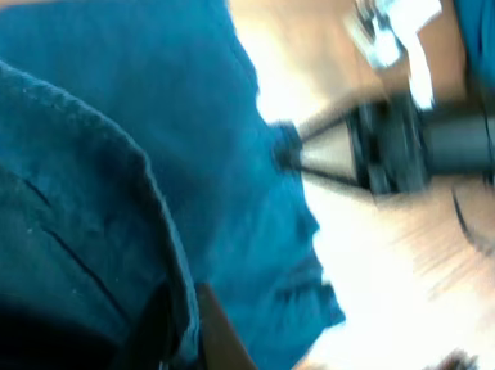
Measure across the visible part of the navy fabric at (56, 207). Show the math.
Real span: about 22.4 cm
Endpoints: (52, 327), (64, 0)
Span in the image = sqrt((64 - 52)^2 + (327 - 0)^2) = 327 px
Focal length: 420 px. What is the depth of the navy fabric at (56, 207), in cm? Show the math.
Distance = focal length * real span / span in the image = 420 * 22.4 / 327 = 28.8 cm
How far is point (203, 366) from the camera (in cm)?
6.0
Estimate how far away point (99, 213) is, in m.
0.30
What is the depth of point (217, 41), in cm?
36.1
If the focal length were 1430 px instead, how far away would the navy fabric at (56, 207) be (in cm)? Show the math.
Distance = focal length * real span / span in the image = 1430 * 22.4 / 327 = 98.0 cm
